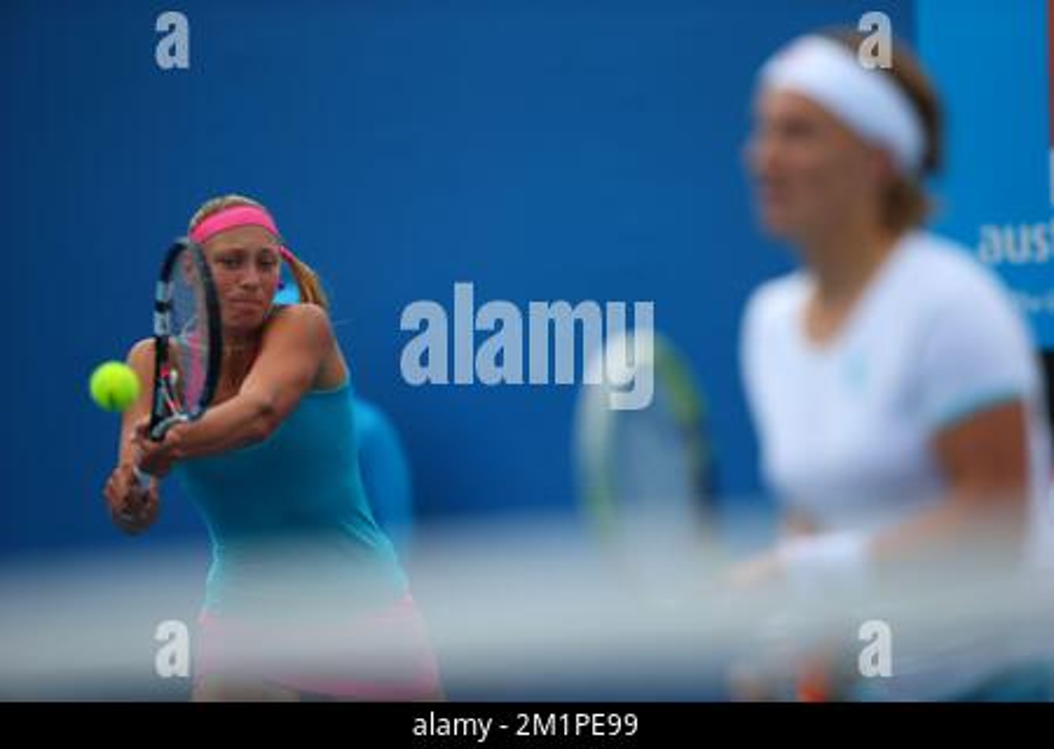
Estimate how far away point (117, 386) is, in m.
6.51
